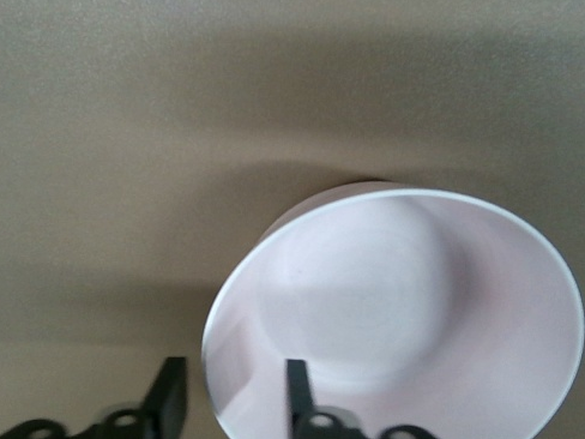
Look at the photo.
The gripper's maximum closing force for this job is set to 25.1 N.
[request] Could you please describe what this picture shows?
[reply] A pale pinkish-white, round, open container sits on a plain tan surface, with the black gripper fingers visible at the bottom edge.
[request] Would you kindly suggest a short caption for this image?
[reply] Pale bowl near a robot gripper
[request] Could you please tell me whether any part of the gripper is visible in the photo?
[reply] Yes, parts of the gripper are visible.
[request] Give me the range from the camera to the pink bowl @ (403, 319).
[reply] Looks like 193 millimeters.
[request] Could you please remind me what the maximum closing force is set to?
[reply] The maximum closing force is set to 25.1 N.
